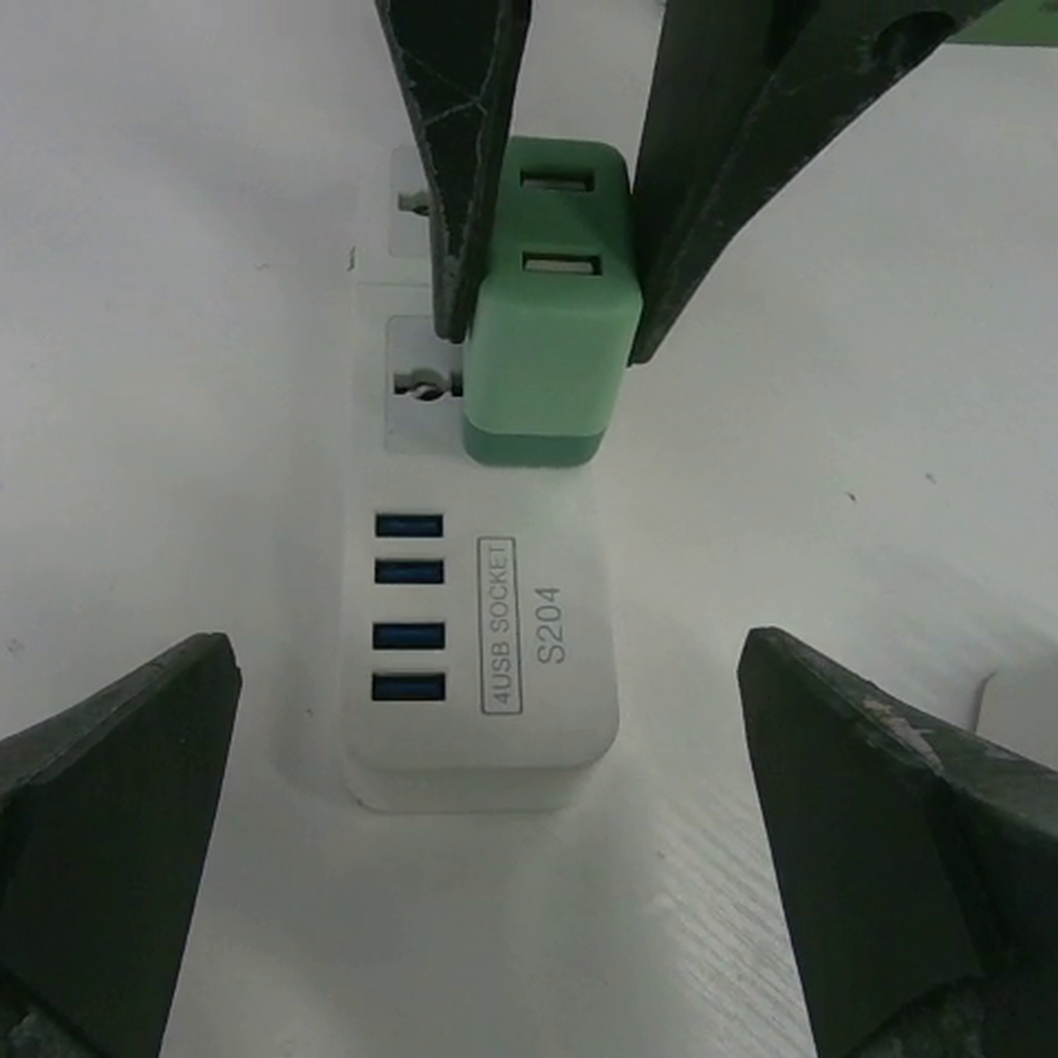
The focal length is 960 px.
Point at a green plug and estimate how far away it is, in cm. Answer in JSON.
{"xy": [560, 296], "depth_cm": 14.6}
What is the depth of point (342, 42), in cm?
28.4
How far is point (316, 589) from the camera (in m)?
0.20
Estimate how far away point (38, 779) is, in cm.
8.8
